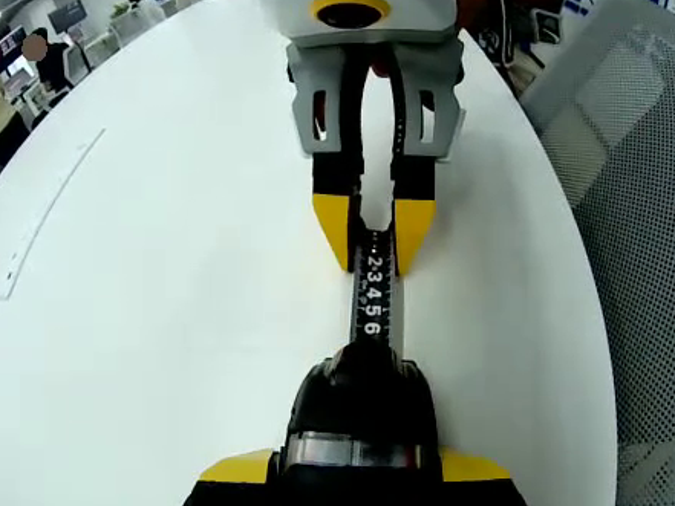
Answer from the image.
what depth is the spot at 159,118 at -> 38.4 centimeters.
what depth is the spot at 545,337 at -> 15.5 centimeters.
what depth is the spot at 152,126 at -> 37.6 centimeters.
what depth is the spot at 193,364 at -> 17.8 centimeters.
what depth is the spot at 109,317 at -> 21.0 centimeters.
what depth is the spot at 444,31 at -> 11.8 centimeters.
